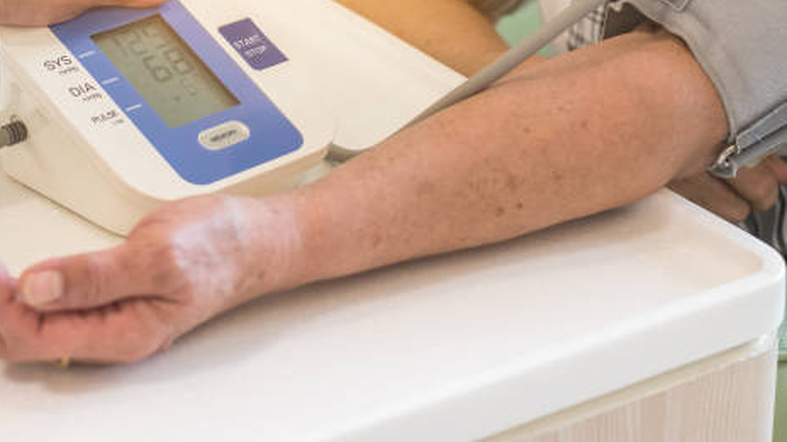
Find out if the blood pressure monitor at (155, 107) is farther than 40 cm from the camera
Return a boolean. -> true
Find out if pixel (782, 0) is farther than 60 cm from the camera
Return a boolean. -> true
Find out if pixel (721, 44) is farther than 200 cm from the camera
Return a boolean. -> false
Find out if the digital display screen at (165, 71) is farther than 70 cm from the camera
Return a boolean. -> true
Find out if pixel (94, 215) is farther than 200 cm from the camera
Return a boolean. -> false
